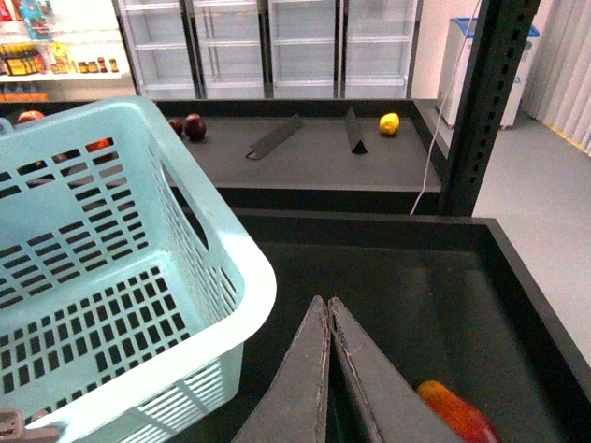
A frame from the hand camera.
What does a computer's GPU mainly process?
Graphics
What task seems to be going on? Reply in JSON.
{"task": "picking up items and sorting them"}
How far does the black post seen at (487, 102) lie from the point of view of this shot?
Roughly 643 mm
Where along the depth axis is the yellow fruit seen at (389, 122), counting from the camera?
Roughly 1319 mm
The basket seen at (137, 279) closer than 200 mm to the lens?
Nope
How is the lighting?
Bright and even
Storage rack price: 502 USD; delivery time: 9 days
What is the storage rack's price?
The storage rack's price is 502 USD.
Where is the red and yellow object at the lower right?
It is on the dark surface, next to the gripper.
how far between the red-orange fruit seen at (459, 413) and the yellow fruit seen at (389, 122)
Roughly 1058 mm
